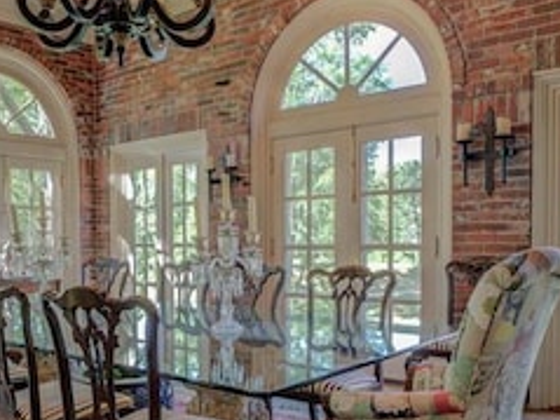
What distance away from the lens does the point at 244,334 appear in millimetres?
2982

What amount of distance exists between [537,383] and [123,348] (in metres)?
2.67

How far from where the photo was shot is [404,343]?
9.64 ft

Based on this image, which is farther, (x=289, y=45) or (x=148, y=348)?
(x=289, y=45)

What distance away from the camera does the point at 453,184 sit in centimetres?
439

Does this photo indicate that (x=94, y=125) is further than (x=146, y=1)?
Yes

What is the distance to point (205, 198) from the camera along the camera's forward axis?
5.83 m

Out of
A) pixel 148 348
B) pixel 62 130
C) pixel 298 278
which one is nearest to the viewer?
pixel 148 348

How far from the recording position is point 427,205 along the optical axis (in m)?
4.61

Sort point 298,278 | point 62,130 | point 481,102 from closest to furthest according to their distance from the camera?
point 481,102, point 298,278, point 62,130

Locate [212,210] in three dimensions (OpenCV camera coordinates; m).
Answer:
(-0.59, 0.02, 5.61)

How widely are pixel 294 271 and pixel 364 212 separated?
2.49 ft

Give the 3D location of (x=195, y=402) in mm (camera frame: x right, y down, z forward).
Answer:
(-376, 844, 2840)

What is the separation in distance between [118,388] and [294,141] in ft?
9.91

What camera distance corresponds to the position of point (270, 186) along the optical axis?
17.5 feet

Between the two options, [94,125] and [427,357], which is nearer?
[427,357]

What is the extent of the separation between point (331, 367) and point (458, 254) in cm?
220

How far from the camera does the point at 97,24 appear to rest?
113 inches

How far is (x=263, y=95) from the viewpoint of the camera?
5.38m

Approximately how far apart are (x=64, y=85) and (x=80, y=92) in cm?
19

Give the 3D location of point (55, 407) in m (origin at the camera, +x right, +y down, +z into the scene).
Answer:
(-0.88, 0.77, 2.47)

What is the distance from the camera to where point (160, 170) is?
635cm

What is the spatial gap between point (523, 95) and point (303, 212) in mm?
1760
